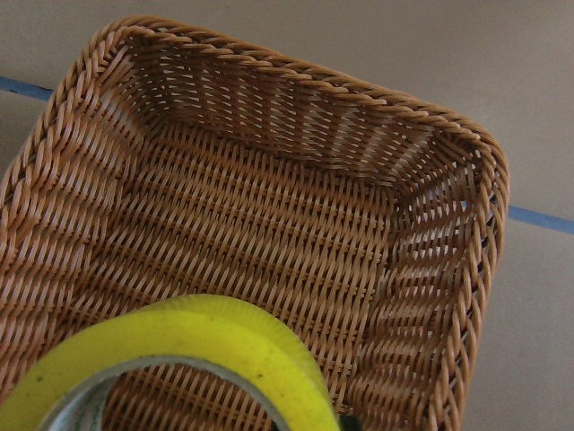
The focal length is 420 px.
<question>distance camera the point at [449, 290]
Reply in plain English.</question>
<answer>The image puts the point at [449, 290] at a depth of 21.4cm.</answer>
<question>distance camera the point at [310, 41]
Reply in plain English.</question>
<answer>The image puts the point at [310, 41] at a depth of 32.3cm.</answer>
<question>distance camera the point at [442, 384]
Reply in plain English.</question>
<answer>The image puts the point at [442, 384] at a depth of 19.2cm.</answer>
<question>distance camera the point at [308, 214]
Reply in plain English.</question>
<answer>The image puts the point at [308, 214] at a depth of 27.5cm.</answer>
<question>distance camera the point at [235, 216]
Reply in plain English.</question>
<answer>The image puts the point at [235, 216] at a depth of 27.3cm.</answer>
